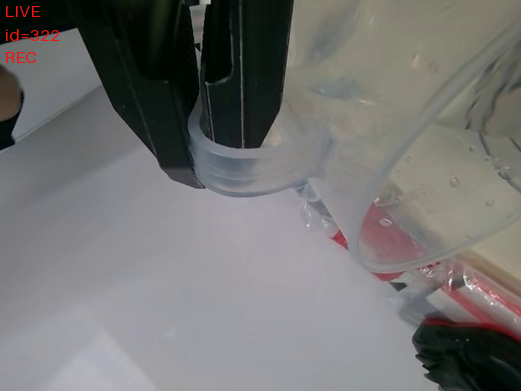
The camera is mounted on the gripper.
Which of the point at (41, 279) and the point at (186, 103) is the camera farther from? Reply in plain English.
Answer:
The point at (41, 279) sits farther back.
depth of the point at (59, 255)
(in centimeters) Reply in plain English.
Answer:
Depth: 82.4 centimeters.
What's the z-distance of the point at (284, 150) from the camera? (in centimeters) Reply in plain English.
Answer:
The camera is 7.6 centimeters from the point at (284, 150).
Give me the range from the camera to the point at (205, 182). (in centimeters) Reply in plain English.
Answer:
Roughly 8.4 centimeters.
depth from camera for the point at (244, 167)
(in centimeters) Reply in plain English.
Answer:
It's roughly 7.5 centimeters from the lens.
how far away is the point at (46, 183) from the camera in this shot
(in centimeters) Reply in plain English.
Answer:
Estimated at 84.6 centimeters.
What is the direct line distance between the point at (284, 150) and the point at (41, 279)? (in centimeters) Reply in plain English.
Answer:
My estimate is 95.1 centimeters.
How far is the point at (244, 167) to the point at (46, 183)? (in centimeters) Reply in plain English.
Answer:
My estimate is 94.8 centimeters.
